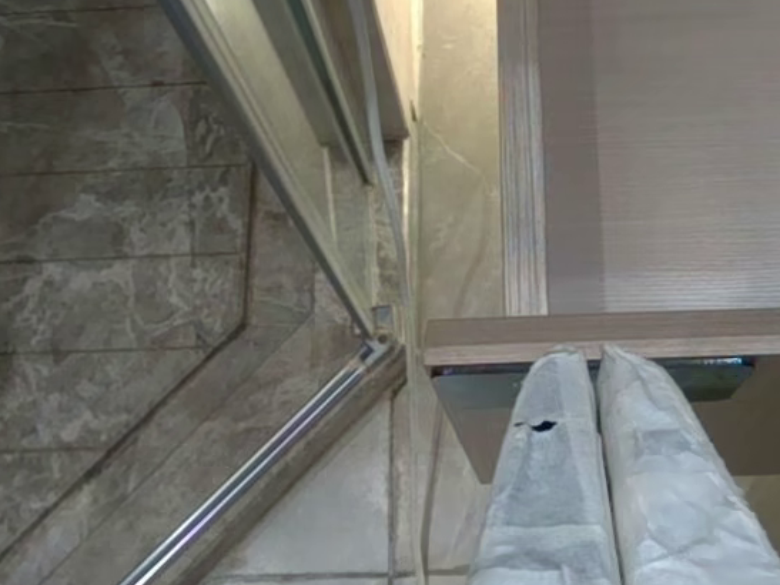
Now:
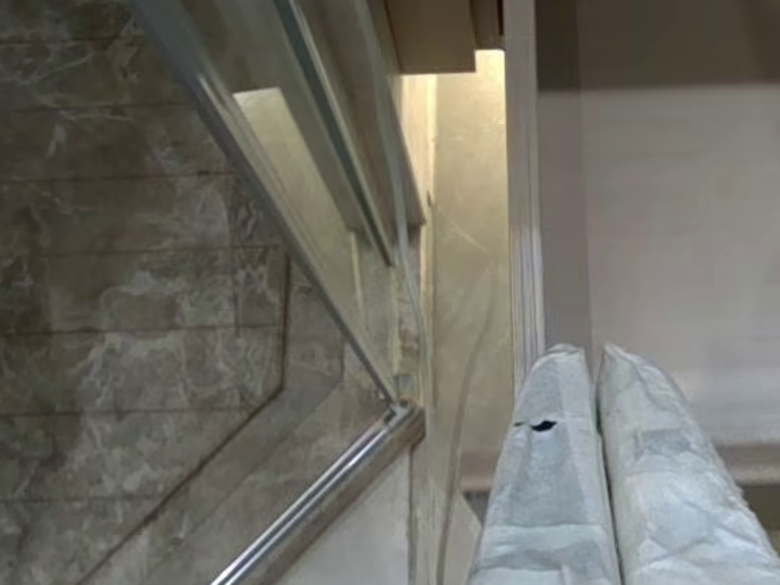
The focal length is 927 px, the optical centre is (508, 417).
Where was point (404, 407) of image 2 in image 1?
[383, 343]
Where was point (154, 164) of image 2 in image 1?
[102, 75]
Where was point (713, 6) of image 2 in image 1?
out of view
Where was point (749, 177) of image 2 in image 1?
out of view
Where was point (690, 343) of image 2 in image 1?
[725, 238]
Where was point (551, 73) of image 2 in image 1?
out of view
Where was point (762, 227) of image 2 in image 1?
out of view
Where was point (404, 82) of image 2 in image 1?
out of view
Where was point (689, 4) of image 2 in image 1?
out of view
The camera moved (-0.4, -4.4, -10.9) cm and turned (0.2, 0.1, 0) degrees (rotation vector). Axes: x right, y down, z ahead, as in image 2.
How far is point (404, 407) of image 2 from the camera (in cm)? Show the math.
Same point in image 1: (383, 343)
Lens distortion: small
Corrected for the turn = (383, 343) rotated by (-0.2, -0.1, 0) degrees = (381, 346)
Parallax in y = 346 - 407 = -61 px
Pixels from centre = 346 - 417 = -71 px
Depth = (focal length * move down - pixels from centre * move ahead) / parallax = (927 * (-4.4) - (-71) * (-10.9)) / (-61) = (-4078.8 - 773.9) / (-61) = -4852.7 / (-61) = 79.6 cm
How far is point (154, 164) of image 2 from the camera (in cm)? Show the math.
Same point in image 1: (102, 75)
Lens distortion: small
Corrected for the turn = (102, 75) rotated by (-0.2, -0.1, 0) degrees = (101, 78)
Parallax in y = 78 - 164 = -86 px
Pixels from centre = 78 - 417 = -339 px
Depth = (focal length * move down - pixels from centre * move ahead) / parallax = (927 * (-4.4) - (-339) * (-10.9)) / (-86) = (-4078.8 - 3695.1) / (-86) = -7773.9 / (-86) = 90.4 cm
